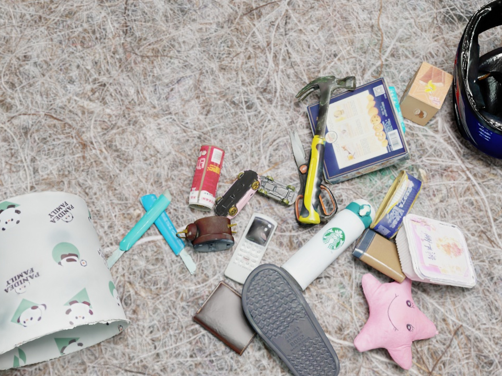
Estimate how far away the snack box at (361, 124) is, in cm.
103.1
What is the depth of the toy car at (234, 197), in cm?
100.3
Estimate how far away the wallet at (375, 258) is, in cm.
98.4
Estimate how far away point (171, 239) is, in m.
0.974
